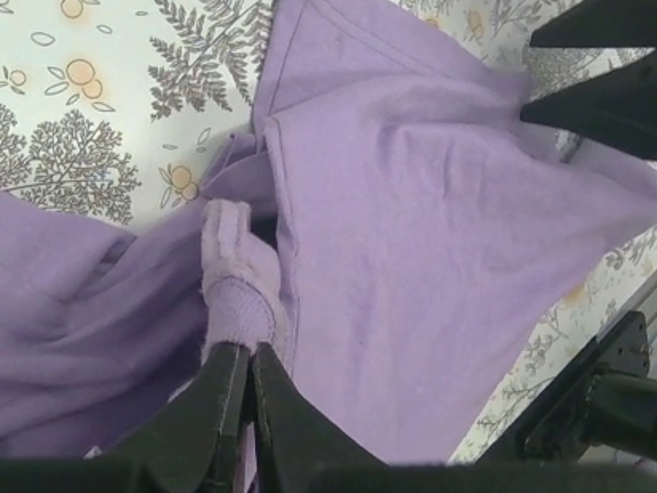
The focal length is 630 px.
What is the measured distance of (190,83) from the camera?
0.270 m

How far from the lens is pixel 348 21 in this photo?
1.076 feet

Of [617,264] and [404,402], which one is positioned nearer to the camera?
[404,402]

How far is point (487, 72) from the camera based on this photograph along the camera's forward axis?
0.402m

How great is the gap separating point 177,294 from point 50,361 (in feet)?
0.180

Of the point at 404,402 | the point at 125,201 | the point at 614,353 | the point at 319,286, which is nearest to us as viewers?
the point at 125,201

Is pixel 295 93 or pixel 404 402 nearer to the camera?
pixel 295 93

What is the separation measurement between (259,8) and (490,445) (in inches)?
13.19

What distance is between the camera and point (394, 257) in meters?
0.344

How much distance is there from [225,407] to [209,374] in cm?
1.8

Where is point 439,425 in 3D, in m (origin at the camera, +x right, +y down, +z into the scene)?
(0.064, 0.105, 0.373)

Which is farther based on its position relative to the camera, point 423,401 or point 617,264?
point 617,264

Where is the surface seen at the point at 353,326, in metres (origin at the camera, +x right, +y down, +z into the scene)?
(0.011, 0.037, 0.289)

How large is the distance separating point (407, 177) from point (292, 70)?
0.086m

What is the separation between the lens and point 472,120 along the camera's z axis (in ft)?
1.253

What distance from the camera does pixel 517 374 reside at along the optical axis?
18.54 inches

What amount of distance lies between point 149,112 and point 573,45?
0.944 feet

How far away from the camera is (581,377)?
52.7 centimetres

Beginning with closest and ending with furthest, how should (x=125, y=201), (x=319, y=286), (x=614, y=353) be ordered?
(x=125, y=201)
(x=319, y=286)
(x=614, y=353)

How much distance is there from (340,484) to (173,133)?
0.251 meters

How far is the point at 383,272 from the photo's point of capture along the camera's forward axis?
324 mm

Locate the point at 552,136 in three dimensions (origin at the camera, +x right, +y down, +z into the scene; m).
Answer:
(0.156, -0.077, 0.465)

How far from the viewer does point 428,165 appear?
0.356m
